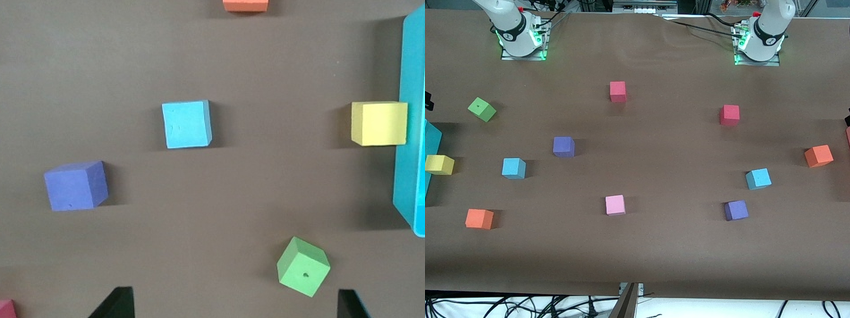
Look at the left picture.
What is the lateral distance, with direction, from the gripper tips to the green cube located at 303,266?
right: 7.9 centimeters

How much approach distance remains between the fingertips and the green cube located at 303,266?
36.1 centimeters

